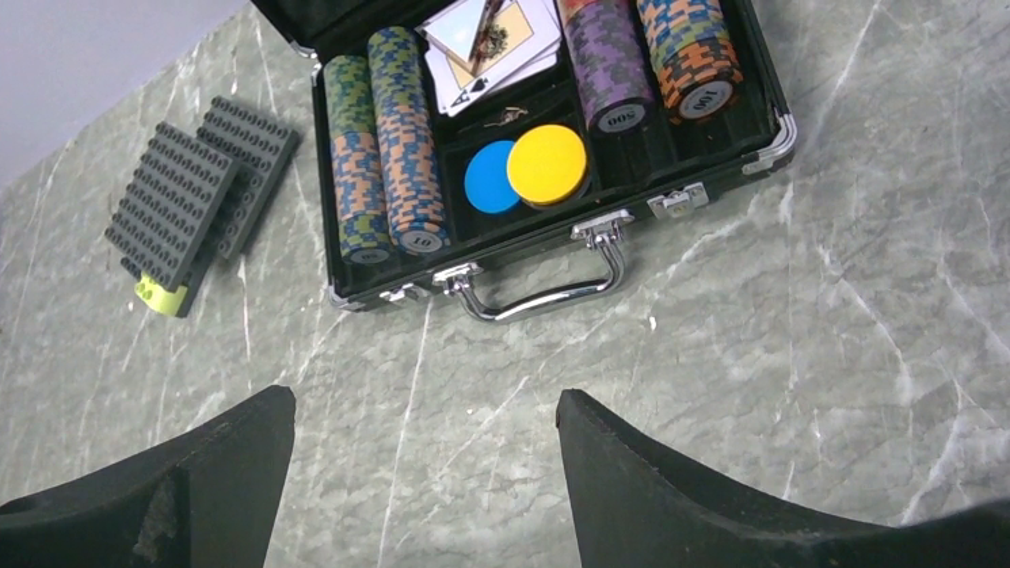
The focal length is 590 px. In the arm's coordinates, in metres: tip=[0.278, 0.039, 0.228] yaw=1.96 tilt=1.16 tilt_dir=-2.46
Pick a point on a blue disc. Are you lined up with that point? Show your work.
Blue disc: at (492, 197)
Spot straight below the gripper: (648, 422)
Error right in the picture ≈ -0.088 m
Error up in the picture ≈ 0.149 m
Picture right, in the arm's axes = (cos(yaw), sin(yaw)) = (cos(1.96), sin(1.96)) = (-0.379, 0.925)
Picture up, in the arm's axes = (-sin(yaw), cos(yaw)) = (-0.925, -0.379)
Move = error right × picture right + error up × picture up = -0.088 × (-0.379, 0.925) + 0.149 × (-0.925, -0.379) = (-0.104, -0.138) m
Target = tip + move = (0.278, 0.039) + (-0.104, -0.138) = (0.174, -0.099) m
Distance to move = √((-0.104)² + (-0.138)²) = 0.173 m
Lined up (within 0.02 m)? 0.173 ≥ 0.02, so no
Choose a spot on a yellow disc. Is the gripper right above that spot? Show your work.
Yellow disc: at (548, 155)
Spot straight below the gripper: (648, 422)
Error right in the picture ≈ -0.044 m
Error up in the picture ≈ 0.163 m
Picture right, in the arm's axes = (cos(yaw), sin(yaw)) = (cos(1.96), sin(1.96)) = (-0.379, 0.925)
Picture up, in the arm's axes = (-sin(yaw), cos(yaw)) = (-0.925, -0.379)
Move = error right × picture right + error up × picture up = -0.044 × (-0.379, 0.925) + 0.163 × (-0.925, -0.379) = (-0.134, -0.102) m
Target = tip + move = (0.278, 0.039) + (-0.134, -0.102) = (0.144, -0.063) m
Distance to move = √((-0.134)² + (-0.102)²) = 0.168 m
Lined up (within 0.02 m)? 0.168 ≥ 0.02, so no
